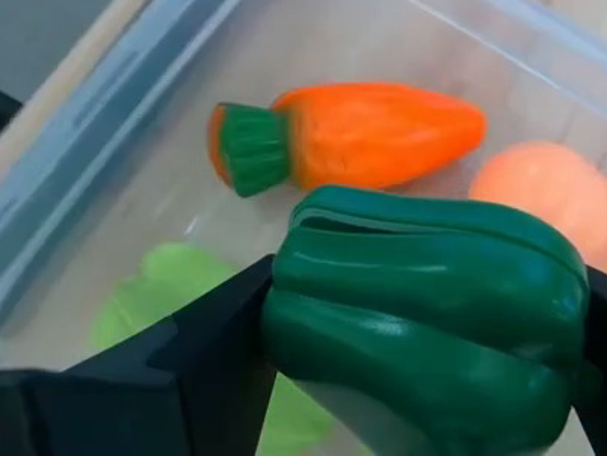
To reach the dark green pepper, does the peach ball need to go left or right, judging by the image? Left.
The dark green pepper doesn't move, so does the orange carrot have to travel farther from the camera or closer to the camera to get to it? Closer.
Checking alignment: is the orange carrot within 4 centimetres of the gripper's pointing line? Yes.
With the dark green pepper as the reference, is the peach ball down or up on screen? Up.
